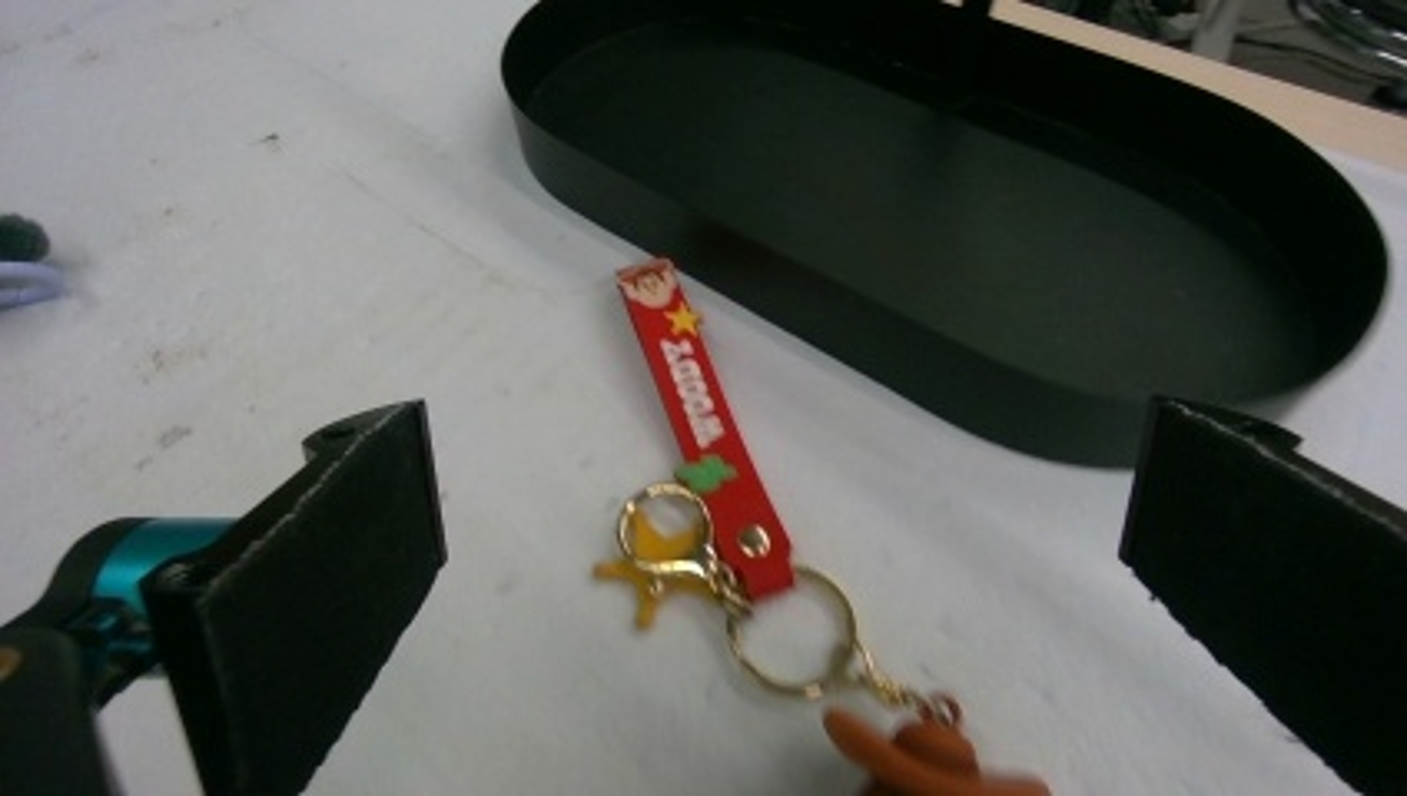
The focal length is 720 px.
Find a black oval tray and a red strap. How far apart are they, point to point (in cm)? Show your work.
Black oval tray: pixel (1027, 227), depth ≈ 24.5 cm
Red strap: pixel (715, 472), depth ≈ 18.3 cm
Difference across the image ≈ 13.2 cm
Depth difference = 24.5 − 18.3 = 6.2 cm
Distance = √(difference across the image² + depth difference²) = √(13.2² + 6.2²) = 14.6 cm
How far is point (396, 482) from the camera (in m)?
0.08
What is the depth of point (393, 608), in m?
0.08
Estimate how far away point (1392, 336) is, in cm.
21.5
